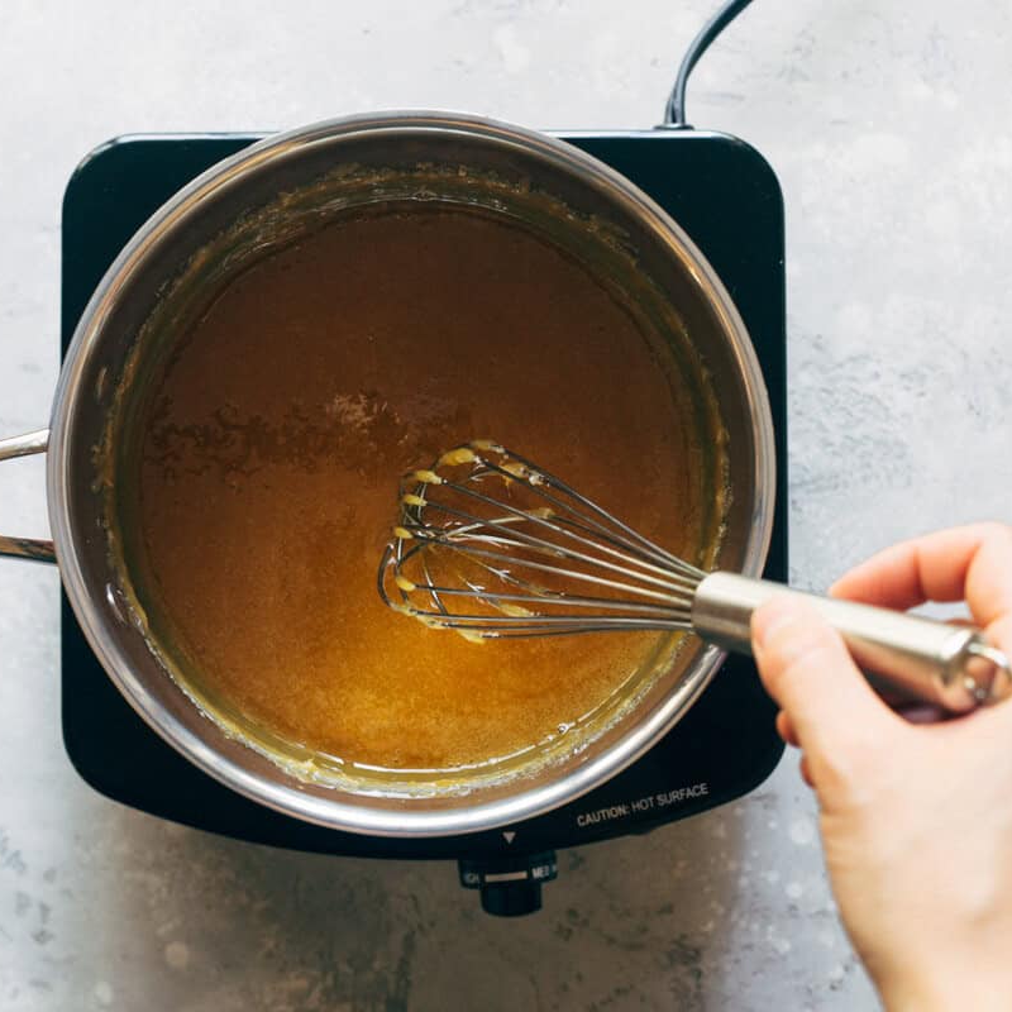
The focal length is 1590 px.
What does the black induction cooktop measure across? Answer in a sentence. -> For the black induction cooktop, the width is 236 mm.
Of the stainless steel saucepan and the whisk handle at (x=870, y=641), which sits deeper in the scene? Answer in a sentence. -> Comparing how far the stainless steel saucepan and the whisk handle at (x=870, y=641) are from the camera, the farther is the stainless steel saucepan.
